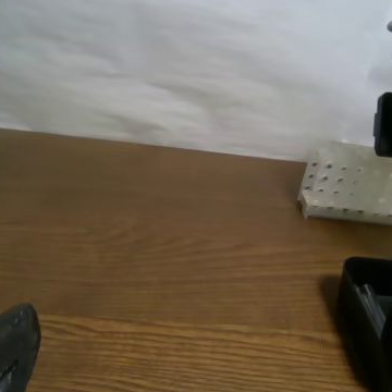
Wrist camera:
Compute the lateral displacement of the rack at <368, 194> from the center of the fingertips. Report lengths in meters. Something like 0.203 m right.
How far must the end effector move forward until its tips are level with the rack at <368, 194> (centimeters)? I'd say 35.7 cm.
